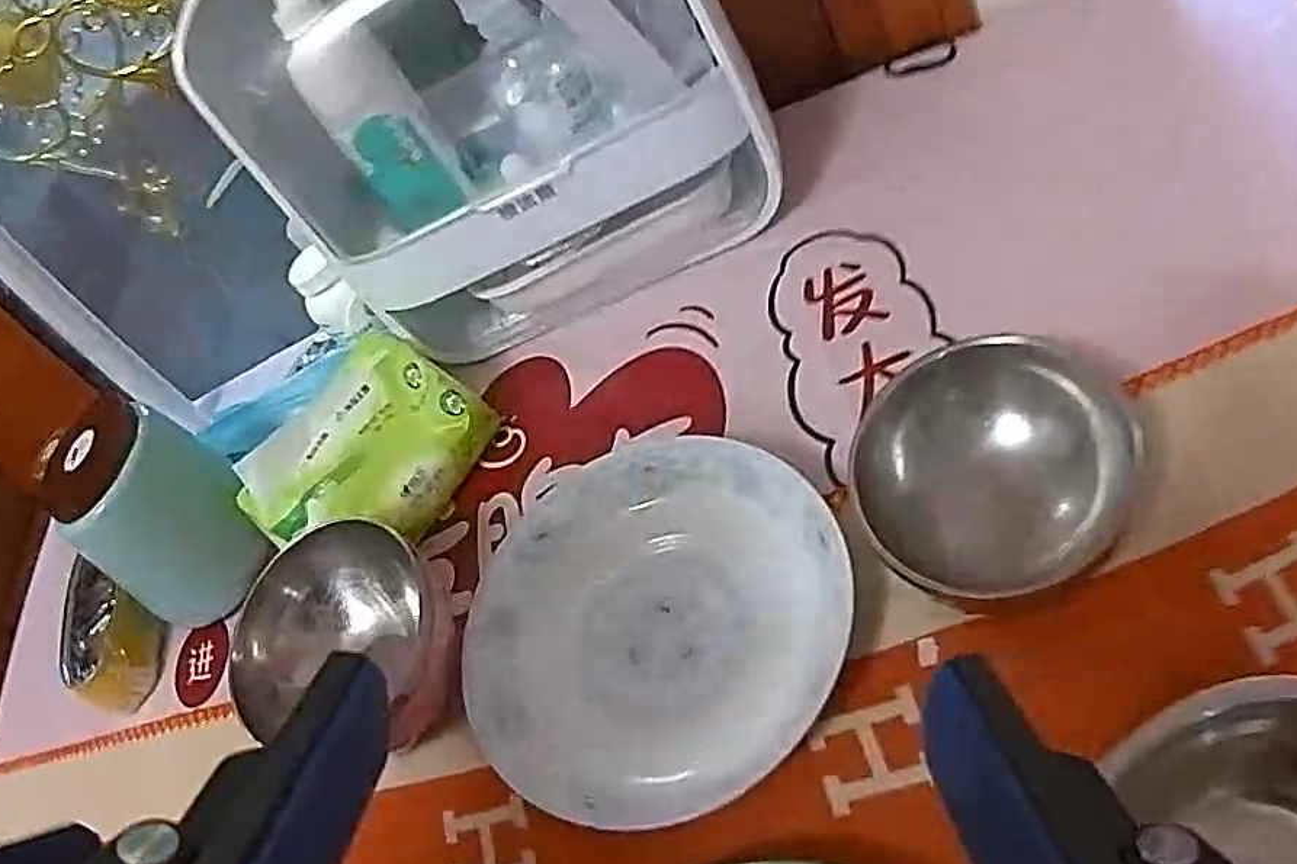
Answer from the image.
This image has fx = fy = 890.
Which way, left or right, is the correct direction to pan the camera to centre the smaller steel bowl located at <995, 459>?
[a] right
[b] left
[a]
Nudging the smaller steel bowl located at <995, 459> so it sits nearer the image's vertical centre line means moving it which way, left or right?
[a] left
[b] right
[a]
